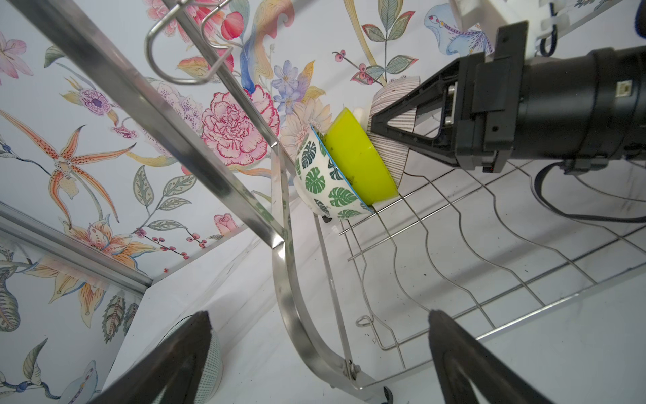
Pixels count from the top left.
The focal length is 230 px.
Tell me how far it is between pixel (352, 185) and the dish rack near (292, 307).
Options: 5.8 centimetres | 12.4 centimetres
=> 12.4 centimetres
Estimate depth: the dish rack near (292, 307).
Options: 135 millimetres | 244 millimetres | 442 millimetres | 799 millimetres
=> 135 millimetres
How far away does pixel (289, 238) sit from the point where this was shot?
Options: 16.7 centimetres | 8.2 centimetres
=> 16.7 centimetres
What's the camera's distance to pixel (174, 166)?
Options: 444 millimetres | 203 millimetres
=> 444 millimetres
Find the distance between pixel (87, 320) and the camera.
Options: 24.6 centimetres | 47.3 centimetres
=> 47.3 centimetres
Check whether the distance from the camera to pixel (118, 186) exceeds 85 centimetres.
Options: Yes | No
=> No
